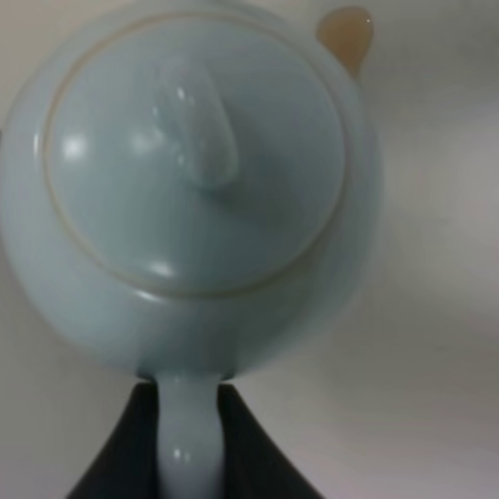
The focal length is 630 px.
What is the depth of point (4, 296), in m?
0.311
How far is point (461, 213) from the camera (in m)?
0.177
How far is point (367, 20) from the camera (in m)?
0.170
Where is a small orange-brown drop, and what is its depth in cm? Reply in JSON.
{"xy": [345, 31], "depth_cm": 17.5}
